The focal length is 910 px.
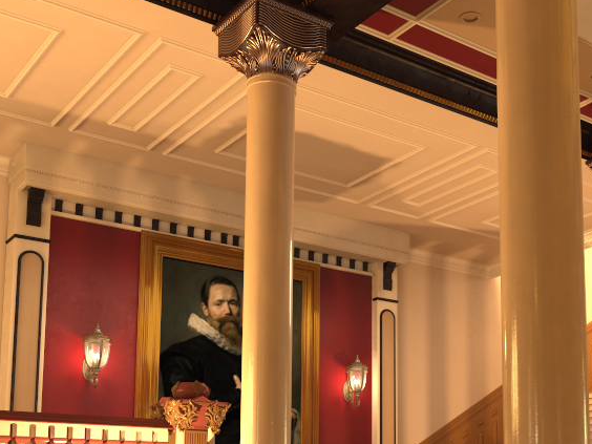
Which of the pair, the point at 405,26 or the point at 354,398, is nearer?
the point at 405,26

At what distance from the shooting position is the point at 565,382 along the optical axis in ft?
11.2

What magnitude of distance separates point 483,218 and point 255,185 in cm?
655

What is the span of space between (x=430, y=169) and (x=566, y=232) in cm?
758

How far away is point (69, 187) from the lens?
1099 cm

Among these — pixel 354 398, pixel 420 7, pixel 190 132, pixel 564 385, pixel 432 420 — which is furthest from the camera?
pixel 432 420

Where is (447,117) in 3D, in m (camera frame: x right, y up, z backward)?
(1.56, 1.09, -9.79)

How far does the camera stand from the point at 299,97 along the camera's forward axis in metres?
9.53

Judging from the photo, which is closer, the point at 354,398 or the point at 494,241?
the point at 354,398

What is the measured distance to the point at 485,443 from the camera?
13979 millimetres

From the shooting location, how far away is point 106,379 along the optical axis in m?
10.9

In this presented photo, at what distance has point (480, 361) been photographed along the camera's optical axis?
14382mm

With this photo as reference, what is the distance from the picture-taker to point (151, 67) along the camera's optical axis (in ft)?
30.0

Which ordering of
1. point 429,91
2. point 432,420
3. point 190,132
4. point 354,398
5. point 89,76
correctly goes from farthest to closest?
point 432,420
point 354,398
point 190,132
point 89,76
point 429,91

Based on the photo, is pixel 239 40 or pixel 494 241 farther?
pixel 494 241

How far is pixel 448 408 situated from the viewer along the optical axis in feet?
45.2

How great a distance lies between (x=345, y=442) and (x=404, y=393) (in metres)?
1.48

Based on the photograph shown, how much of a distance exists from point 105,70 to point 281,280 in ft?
11.4

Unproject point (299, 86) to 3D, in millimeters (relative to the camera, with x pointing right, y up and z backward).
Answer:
(39, 1263, -9273)

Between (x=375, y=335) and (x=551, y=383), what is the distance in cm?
970

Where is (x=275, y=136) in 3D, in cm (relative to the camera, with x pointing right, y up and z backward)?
(-14, 59, -696)

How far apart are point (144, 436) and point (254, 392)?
1.31 m

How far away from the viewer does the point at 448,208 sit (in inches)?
488
